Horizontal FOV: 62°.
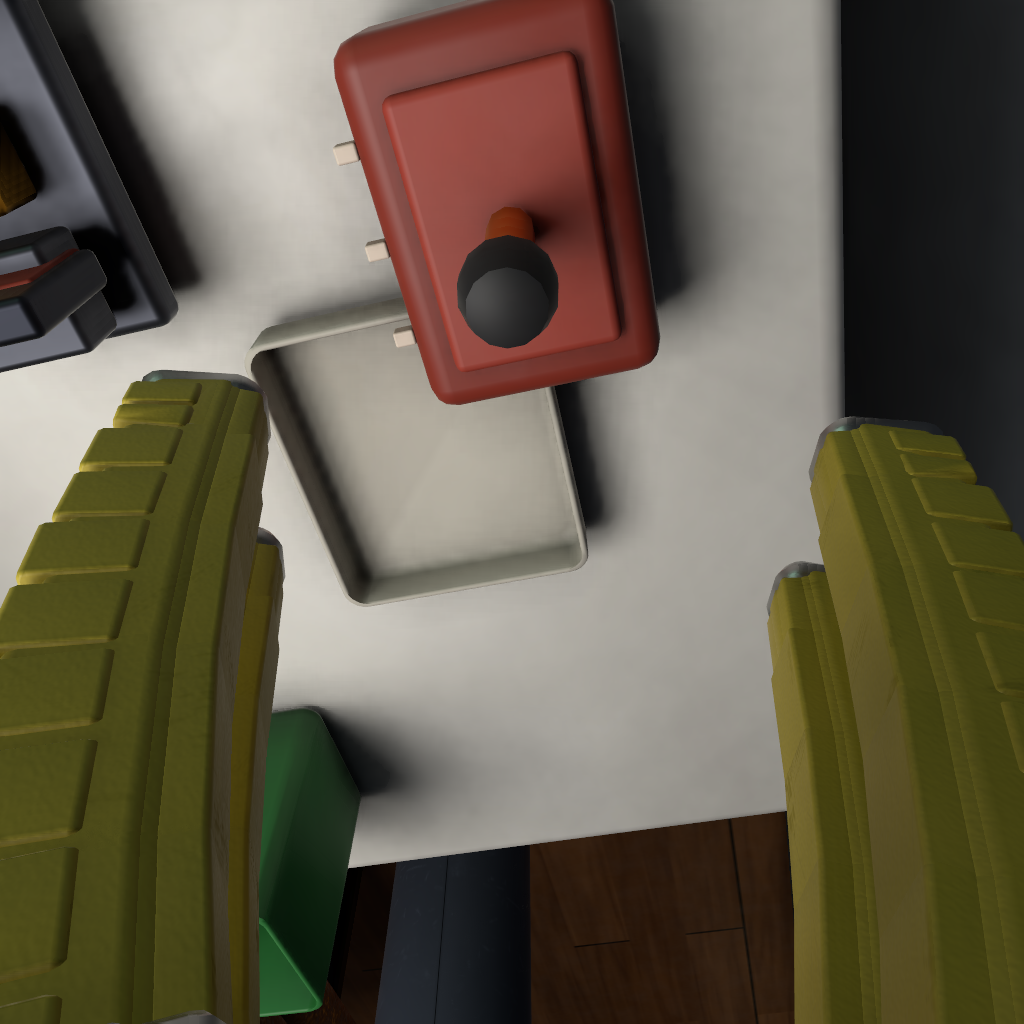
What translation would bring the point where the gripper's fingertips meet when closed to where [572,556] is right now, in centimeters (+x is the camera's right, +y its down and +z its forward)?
(2.5, 2.0, 25.8)

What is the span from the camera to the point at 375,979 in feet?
6.748

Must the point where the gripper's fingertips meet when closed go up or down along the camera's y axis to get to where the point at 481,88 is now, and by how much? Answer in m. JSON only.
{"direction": "up", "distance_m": 0.129}

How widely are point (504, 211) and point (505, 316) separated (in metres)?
0.070

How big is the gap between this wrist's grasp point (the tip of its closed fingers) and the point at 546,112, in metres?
0.168

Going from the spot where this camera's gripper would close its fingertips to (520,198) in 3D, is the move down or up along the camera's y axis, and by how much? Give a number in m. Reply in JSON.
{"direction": "up", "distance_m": 0.103}

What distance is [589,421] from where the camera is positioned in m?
0.388

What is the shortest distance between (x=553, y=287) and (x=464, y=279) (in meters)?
0.024

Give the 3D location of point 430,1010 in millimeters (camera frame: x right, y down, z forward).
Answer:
(-73, 444, 753)

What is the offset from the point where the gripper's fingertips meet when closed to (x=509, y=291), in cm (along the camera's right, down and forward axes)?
(-0.5, -5.7, 6.9)

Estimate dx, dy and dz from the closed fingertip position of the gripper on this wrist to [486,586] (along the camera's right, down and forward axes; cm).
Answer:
(-1.8, 3.8, 29.7)

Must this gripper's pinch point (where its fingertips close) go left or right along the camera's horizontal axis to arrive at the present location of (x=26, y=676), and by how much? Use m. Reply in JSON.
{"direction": "left", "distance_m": 0.049}

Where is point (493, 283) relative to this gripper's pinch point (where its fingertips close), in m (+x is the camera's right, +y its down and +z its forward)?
(-0.009, -0.059, 0.069)

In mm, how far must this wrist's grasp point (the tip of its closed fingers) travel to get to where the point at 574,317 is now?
166

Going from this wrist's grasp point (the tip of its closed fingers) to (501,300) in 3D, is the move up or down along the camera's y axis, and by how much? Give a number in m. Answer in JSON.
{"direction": "up", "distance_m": 0.055}

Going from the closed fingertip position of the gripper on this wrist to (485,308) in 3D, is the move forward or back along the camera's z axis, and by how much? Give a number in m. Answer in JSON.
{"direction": "forward", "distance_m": 0.072}

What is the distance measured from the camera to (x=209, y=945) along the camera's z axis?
6.1 cm

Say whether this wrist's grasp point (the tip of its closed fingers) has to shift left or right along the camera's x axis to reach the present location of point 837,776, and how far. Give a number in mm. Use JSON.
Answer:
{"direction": "right", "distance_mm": 40}

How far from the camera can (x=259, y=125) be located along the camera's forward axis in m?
0.319

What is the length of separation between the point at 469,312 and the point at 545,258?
2.6cm
